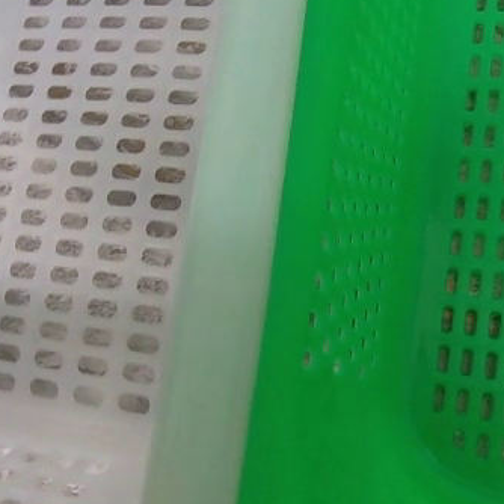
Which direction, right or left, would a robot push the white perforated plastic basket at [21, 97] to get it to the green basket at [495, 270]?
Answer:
right
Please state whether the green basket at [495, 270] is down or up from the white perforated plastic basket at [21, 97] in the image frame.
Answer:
down
